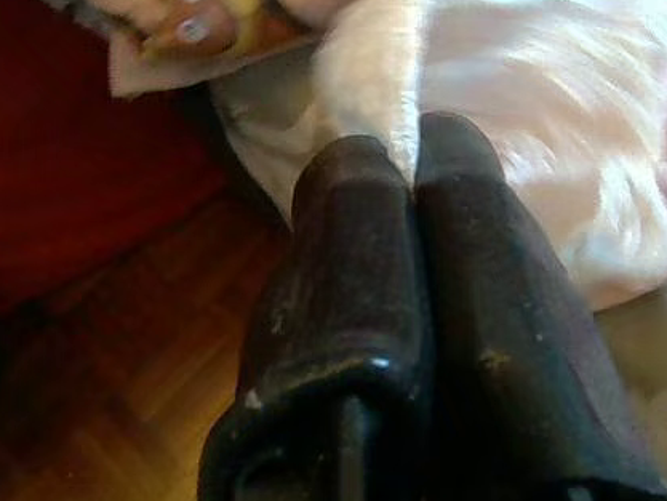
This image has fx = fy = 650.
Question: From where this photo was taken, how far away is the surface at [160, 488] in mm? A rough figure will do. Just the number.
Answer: 810

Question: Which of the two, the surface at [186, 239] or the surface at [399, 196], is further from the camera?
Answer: surface at [186, 239]

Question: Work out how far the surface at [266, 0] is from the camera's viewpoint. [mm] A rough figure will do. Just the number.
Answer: 323

